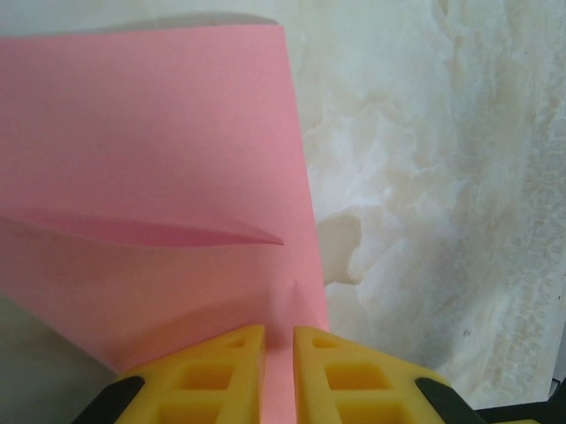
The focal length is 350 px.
Operator: What depth does the camera see the surface at [465, 181] at? I need it in cm. Digits only.
Robot: 17.4
Operator: Does the gap between the lens and the surface at [195, 321] exceed 6cm?
Robot: Yes
Operator: At what distance from the camera does the surface at [103, 299] appear? I need it in cm. Digits only.
Robot: 6.7
Operator: Is the surface at [248, 162] more than 14cm from where the picture was taken?
Robot: No
Operator: Depth of the surface at [140, 72] from the viewer? I need it in cm. Digits only.
Robot: 6.4
Operator: Find out if the surface at [109, 206] is farther than 10cm from the camera
Robot: No
